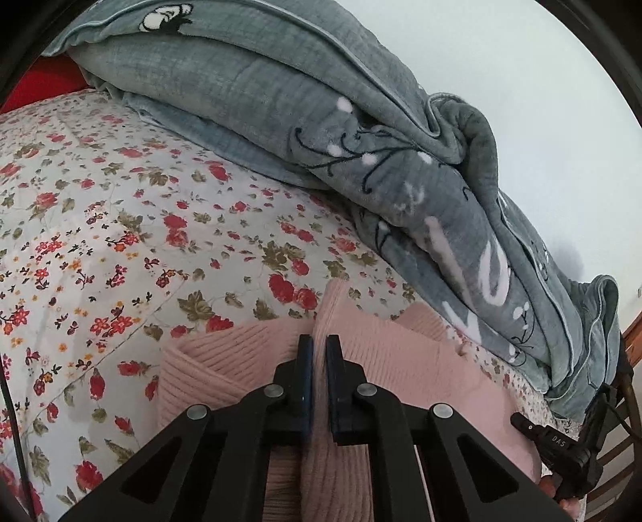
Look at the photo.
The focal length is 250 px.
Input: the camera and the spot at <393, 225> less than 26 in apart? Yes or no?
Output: yes
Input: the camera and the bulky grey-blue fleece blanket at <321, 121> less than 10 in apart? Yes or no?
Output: yes
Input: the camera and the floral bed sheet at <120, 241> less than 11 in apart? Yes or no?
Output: yes
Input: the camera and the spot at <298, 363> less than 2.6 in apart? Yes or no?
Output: no
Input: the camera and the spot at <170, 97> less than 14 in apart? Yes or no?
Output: yes
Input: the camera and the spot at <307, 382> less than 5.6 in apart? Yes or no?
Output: yes
